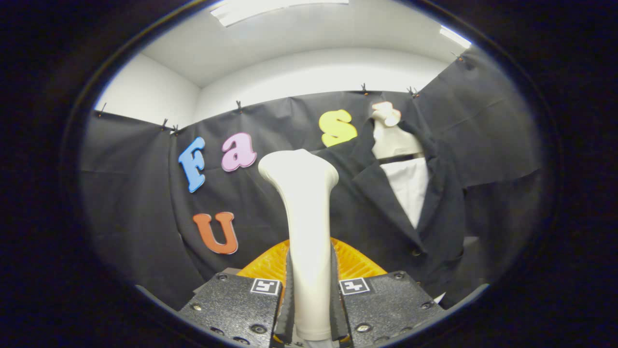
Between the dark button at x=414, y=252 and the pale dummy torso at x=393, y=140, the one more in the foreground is the dark button.
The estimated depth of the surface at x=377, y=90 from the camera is 82 cm.
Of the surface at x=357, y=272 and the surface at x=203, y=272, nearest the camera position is the surface at x=357, y=272.
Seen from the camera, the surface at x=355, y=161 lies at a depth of 30 cm.
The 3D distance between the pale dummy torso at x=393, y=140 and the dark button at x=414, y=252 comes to 30 cm.
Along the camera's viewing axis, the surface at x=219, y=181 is 72 cm out.
